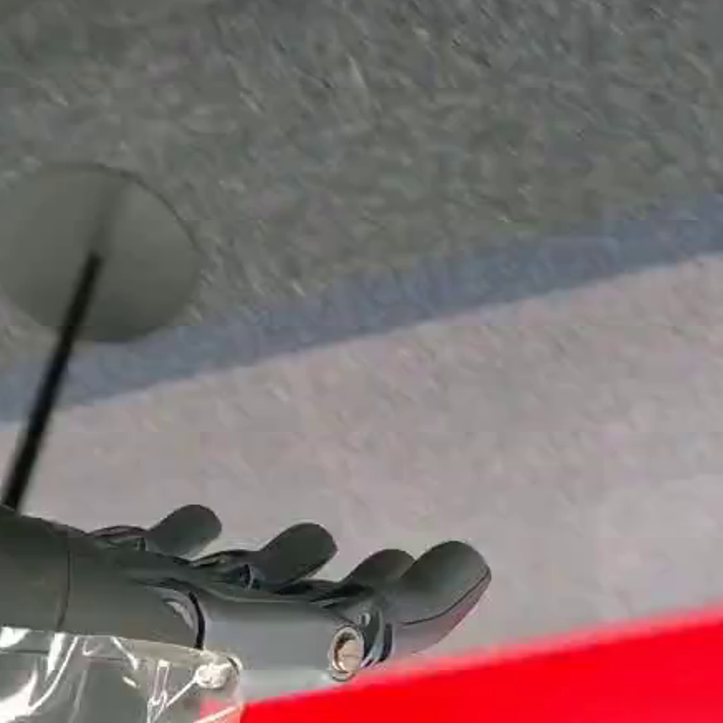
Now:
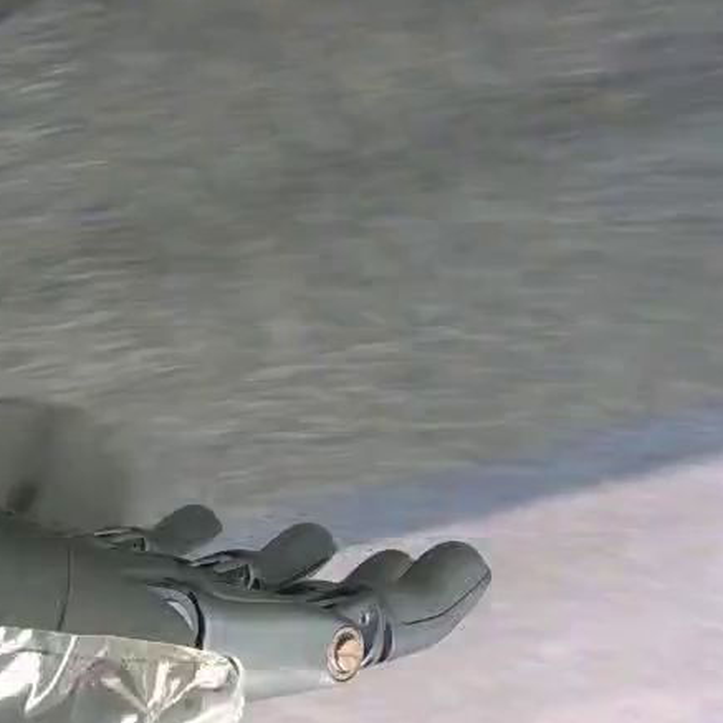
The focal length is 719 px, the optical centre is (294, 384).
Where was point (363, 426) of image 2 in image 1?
[436, 186]
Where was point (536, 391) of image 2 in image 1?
[628, 147]
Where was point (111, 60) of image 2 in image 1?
out of view
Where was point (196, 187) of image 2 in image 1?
out of view
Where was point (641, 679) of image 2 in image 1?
[700, 459]
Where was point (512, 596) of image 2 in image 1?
[578, 372]
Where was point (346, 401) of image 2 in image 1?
[419, 158]
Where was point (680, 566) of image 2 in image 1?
out of view
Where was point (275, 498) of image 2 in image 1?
[341, 266]
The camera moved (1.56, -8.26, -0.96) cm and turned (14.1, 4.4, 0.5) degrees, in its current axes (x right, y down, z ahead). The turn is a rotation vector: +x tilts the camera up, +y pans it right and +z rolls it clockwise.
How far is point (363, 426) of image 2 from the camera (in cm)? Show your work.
In image 1: (436, 186)
Lens distortion: small
With the camera's turn undone = (436, 186) rotated by (-14.1, -4.4, -0.5) degrees = (374, 368)
Parallax in y = 368 - 426 = -58 px
Pixels from centre = 368 - 384 = -16 px
Depth = (focal length * move down - pixels from centre * move ahead) / parallax = (719 * (-8.26) - (-16) * (-0.96)) / (-58) = (-5938.94 - 15.36) / (-58) = -5954.3 / (-58) = 102.7 cm
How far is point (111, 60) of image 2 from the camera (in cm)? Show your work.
In image 1: out of view, so can't triangulate
Depth: about 79.1 cm
